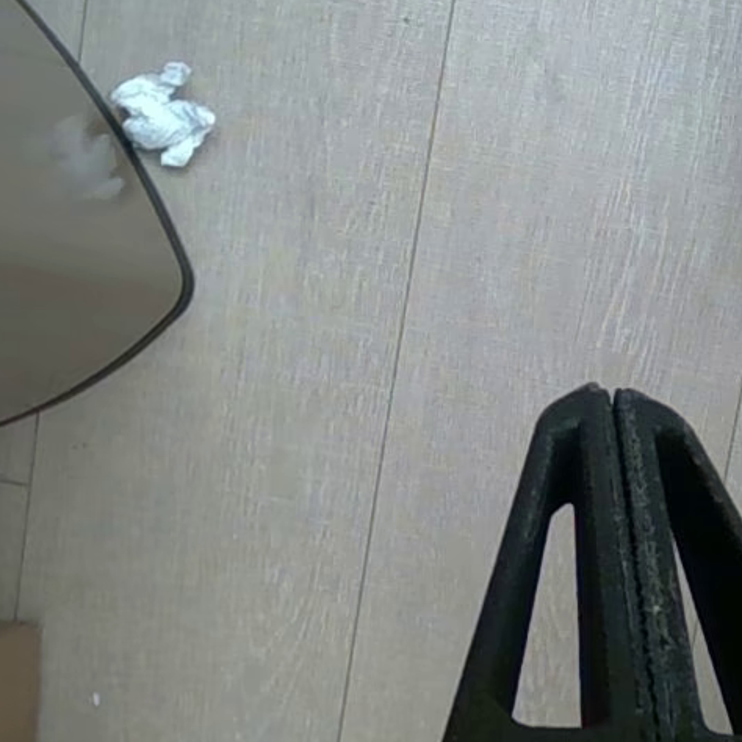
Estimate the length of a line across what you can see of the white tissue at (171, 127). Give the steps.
Real span ≈ 5.1 cm
Endpoints: (144, 74), (187, 159)
Span in the image = √((187 - 144)² + (159 - 74)²) = 95 px
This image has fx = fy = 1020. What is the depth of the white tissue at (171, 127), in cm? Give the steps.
Depth = focal length × real span / span in the image = 1020 × 5.1 / 95 = 54.8 cm
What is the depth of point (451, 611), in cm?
61.5
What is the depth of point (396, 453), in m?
0.599
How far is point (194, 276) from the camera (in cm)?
58.6
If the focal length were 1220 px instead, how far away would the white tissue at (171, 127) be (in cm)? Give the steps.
Depth = focal length × real span / span in the image = 1220 × 5.1 / 95 = 65.5 cm
